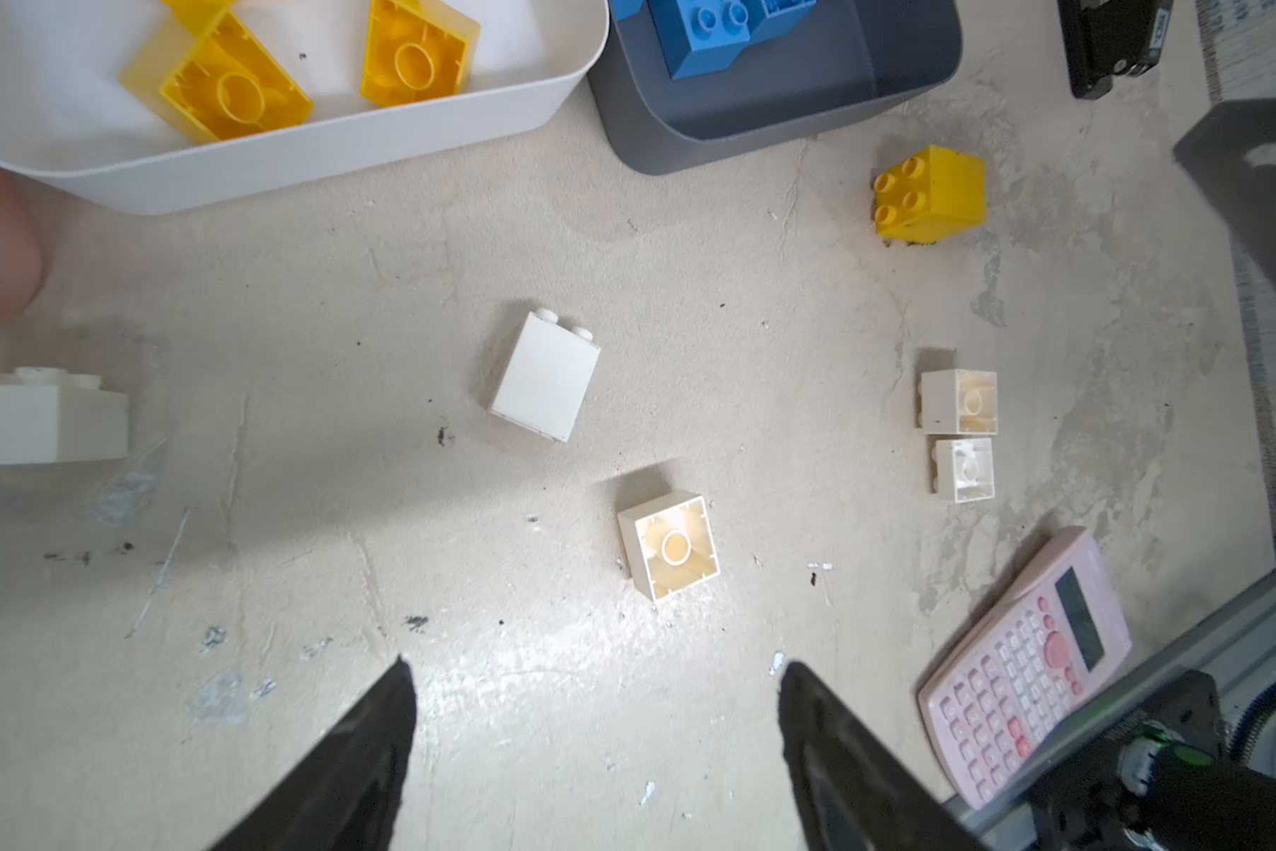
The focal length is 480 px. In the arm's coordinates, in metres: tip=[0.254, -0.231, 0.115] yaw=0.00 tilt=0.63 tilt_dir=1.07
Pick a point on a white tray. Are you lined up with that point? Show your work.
White tray: at (39, 110)
Where the gripper would land if lowered vertically: (507, 566)
Gap right in the image ≈ -0.146 m
Gap up in the image ≈ 0.141 m
Image right, in the arm's axes = (cos(yaw), sin(yaw)) = (cos(0.00), sin(0.00)) = (1.000, 0.000)
Image up, in the arm's axes = (-sin(yaw), cos(yaw)) = (0.000, 1.000)
Move = gap right × image right + gap up × image up = -0.146 × (1.000, 0.000) + 0.141 × (0.000, 1.000) = (-0.146, 0.141) m
New position = tip + move = (0.254, -0.231) + (-0.146, 0.141) = (0.108, -0.090) m
Length of the move = √((-0.146)² + 0.141²) = 0.203 m
Lined up (within 0.02 m)? 0.203 ≥ 0.02, so no
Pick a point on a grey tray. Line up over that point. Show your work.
Grey tray: at (861, 54)
Where the gripper would land if lowered vertically: (507, 566)
Gap right in the image ≈ 0.191 m
Gap up in the image ≈ 0.245 m
Image right, in the arm's axes = (cos(yaw), sin(yaw)) = (cos(0.00), sin(0.00)) = (1.000, 0.000)
Image up, in the arm's axes = (-sin(yaw), cos(yaw)) = (0.000, 1.000)
Move = gap right × image right + gap up × image up = 0.191 × (1.000, 0.000) + 0.245 × (0.000, 1.000) = (0.191, 0.245) m
New position = tip + move = (0.254, -0.231) + (0.191, 0.245) = (0.445, 0.014) m
Length of the move = √(0.191² + 0.245²) = 0.311 m
Lined up already (within 0.02 m)? 0.311 ≥ 0.02, so no
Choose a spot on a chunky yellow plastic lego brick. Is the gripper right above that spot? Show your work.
Chunky yellow plastic lego brick: at (928, 193)
Where the gripper would land if lowered vertically: (507, 566)
Gap right in the image ≈ 0.199 m
Gap up in the image ≈ 0.159 m
Image right, in the arm's axes = (cos(yaw), sin(yaw)) = (cos(0.00), sin(0.00)) = (1.000, 0.000)
Image up, in the arm's axes = (-sin(yaw), cos(yaw)) = (0.000, 1.000)
Move = gap right × image right + gap up × image up = 0.199 × (1.000, 0.000) + 0.159 × (0.000, 1.000) = (0.199, 0.159) m
New position = tip + move = (0.254, -0.231) + (0.199, 0.159) = (0.453, -0.072) m
Length of the move = √(0.199² + 0.159²) = 0.255 m
Lined up (within 0.02 m)? 0.255 ≥ 0.02, so no
